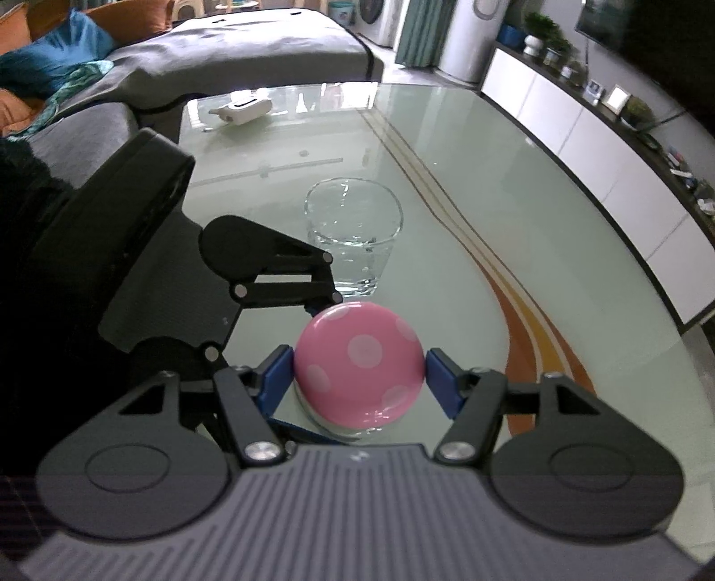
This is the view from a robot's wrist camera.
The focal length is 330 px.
1. Assess if the spot at (541,23) is at a larger distance from the camera than the spot at (182,285). Write 1 for yes and 0 for no.
1
2. Assess if the spot at (150,41) is at a larger distance from the camera than the spot at (578,83). Write 1 for yes and 0 for no.
0
3. Assess if the spot at (334,44) is at a larger distance from the camera than the spot at (607,233). Write 1 for yes and 0 for no.
1
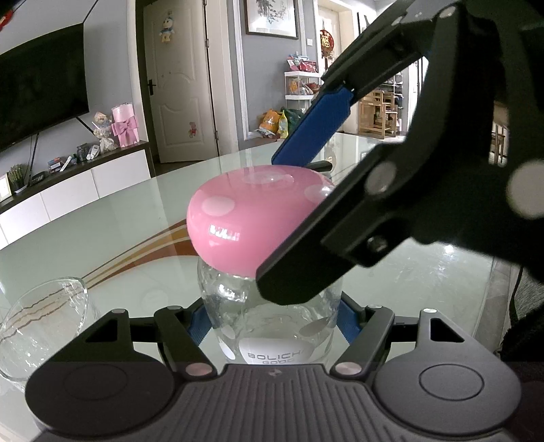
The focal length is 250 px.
4. Assess if the spot at (170,114) is at a larger distance from the camera than the spot at (123,186). Write 1 for yes and 0 for no.
1
5. Assess if the spot at (90,274) is at a larger distance from the camera than the spot at (287,28). Write 1 for yes and 0 for no.
0
6. Assess if the spot at (151,211) is at a larger distance from the camera than the spot at (159,51). Write 1 for yes and 0 for no.
0
